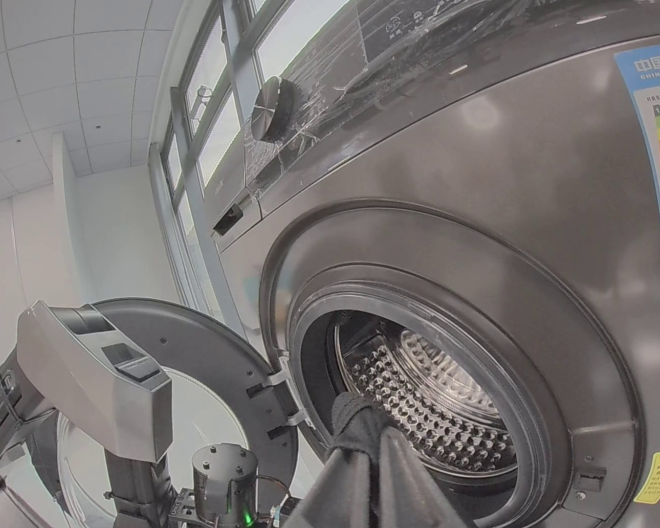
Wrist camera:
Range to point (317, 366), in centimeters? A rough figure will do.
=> 37 centimeters.
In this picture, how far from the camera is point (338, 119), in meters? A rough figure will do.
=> It's about 0.18 meters away.
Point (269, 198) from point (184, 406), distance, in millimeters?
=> It's about 306 millimeters.
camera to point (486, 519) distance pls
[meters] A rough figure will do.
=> It's roughly 0.16 meters from the lens.
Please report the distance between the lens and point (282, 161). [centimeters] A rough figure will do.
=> I'd estimate 24 centimeters.
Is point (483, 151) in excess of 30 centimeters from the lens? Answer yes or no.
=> no
